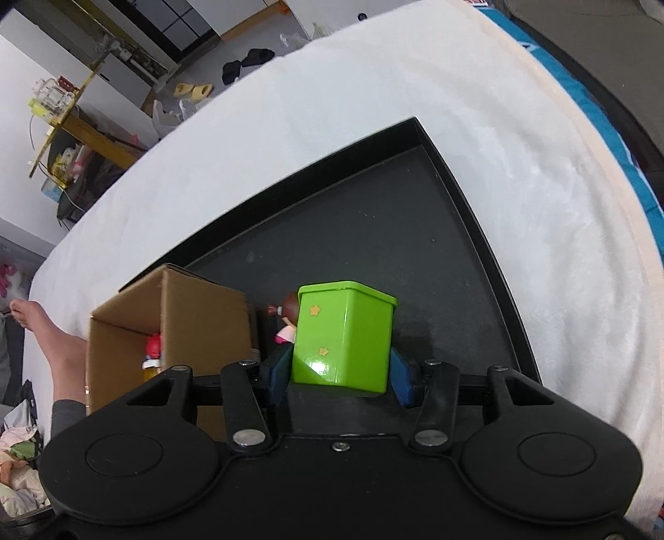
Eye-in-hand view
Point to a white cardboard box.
no white cardboard box in this image
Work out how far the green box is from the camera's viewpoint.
12.0 centimetres
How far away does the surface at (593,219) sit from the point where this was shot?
16.1 centimetres
